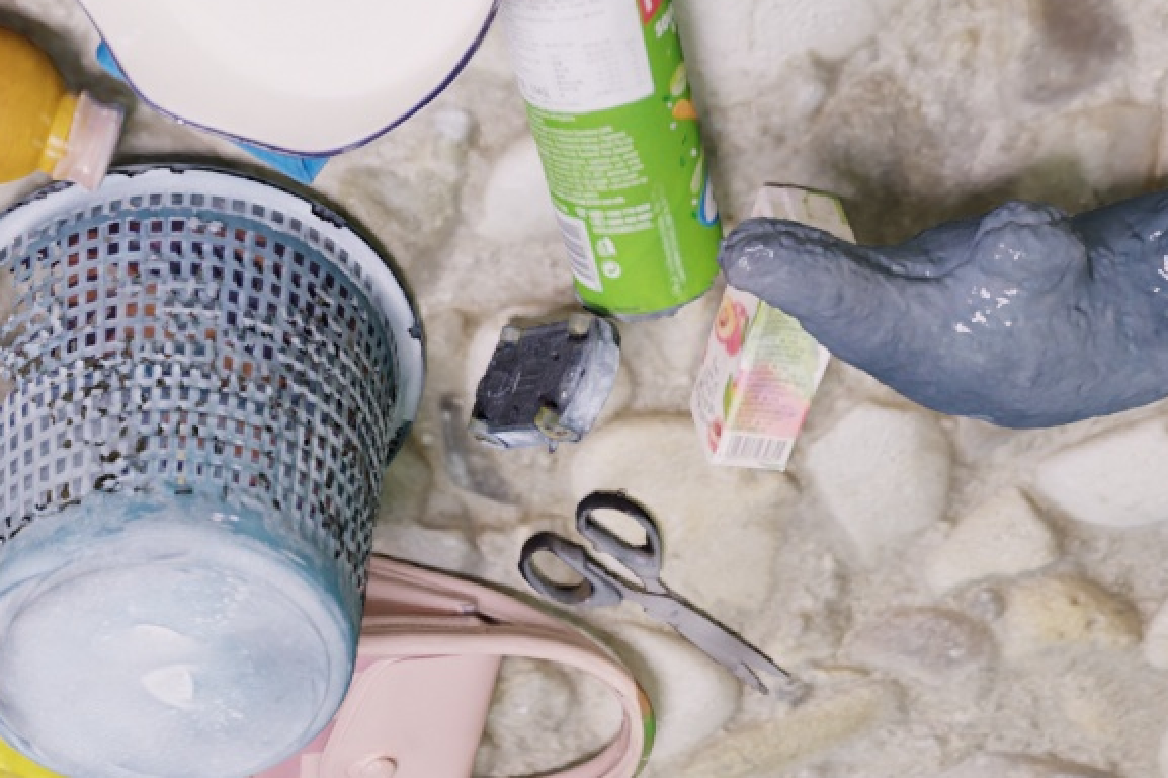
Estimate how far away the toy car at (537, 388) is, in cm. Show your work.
Edge pixels: (478, 380), (616, 380)
Actual span ≈ 6.0 cm
Span in pixels = 616 - 478 = 138 px
Focal length ≈ 1860 px
Distance = focal length × actual span / span in pixels = 1860 × 6.0 / 138 = 80.9 cm
